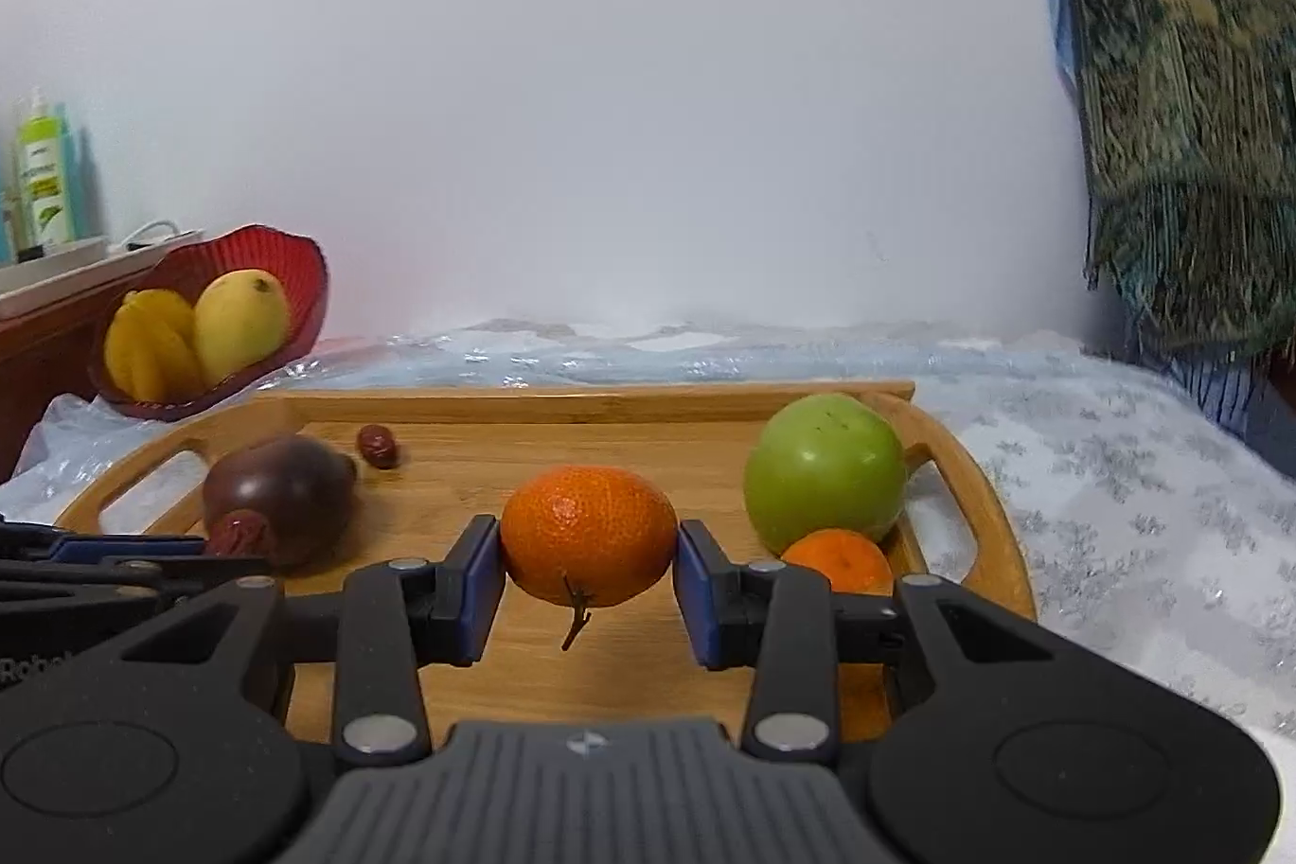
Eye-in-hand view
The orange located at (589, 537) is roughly 1.3 inches across.
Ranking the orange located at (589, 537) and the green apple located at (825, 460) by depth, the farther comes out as the green apple.
